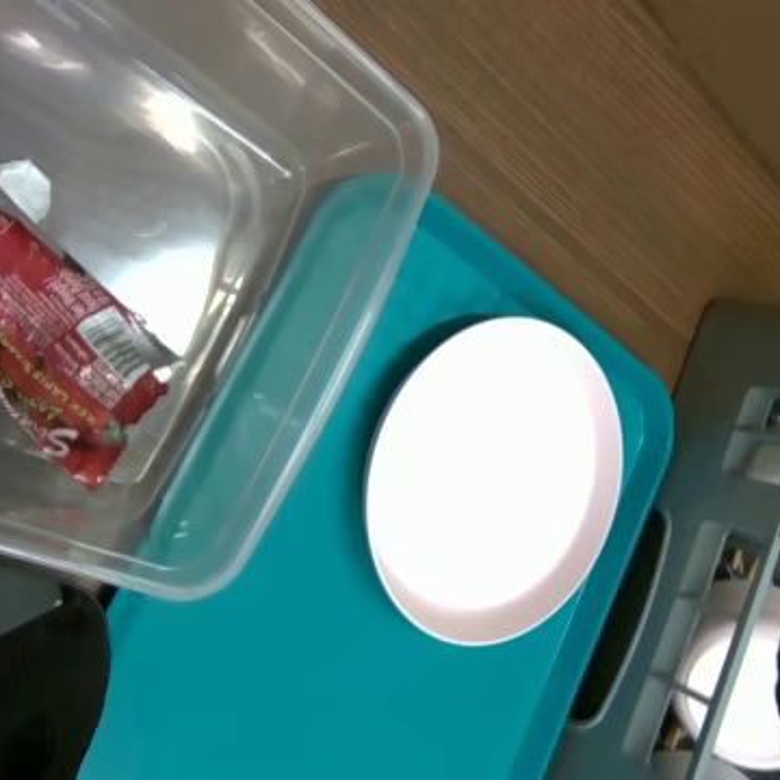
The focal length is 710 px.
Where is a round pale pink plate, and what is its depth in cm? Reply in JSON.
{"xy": [495, 464], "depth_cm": 41.5}
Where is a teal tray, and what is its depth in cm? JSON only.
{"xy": [282, 681], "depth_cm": 35.3}
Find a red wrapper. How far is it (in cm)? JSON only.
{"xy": [61, 343], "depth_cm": 26.1}
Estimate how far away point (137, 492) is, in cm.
29.8
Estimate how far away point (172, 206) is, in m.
0.298
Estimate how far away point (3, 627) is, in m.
0.277
